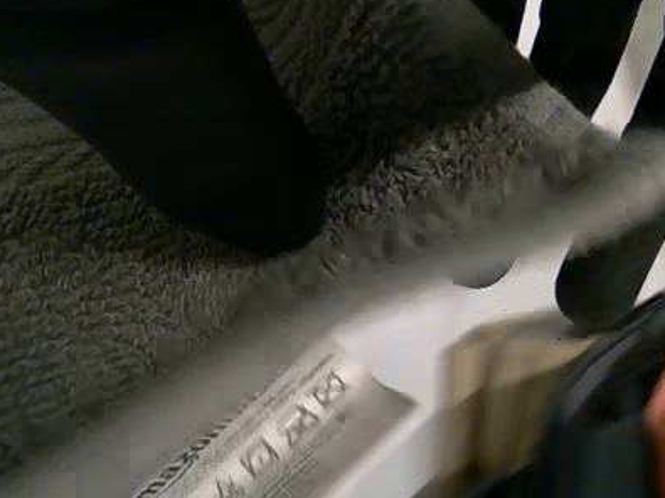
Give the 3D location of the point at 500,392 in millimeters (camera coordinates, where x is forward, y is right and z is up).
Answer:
(262, 69, -59)

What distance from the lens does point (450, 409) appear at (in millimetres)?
274

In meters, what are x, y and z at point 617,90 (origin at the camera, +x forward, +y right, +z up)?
(0.567, 0.247, 0.138)

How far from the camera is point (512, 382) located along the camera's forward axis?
0.260 meters

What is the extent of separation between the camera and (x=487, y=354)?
0.274m

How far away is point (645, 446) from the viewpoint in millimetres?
203

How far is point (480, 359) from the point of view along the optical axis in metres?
0.275

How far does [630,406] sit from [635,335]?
0.233ft

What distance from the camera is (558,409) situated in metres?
0.241

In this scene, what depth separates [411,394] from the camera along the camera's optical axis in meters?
0.265

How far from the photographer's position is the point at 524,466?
0.780ft

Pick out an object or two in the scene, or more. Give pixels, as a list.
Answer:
- printed white label [256,453]
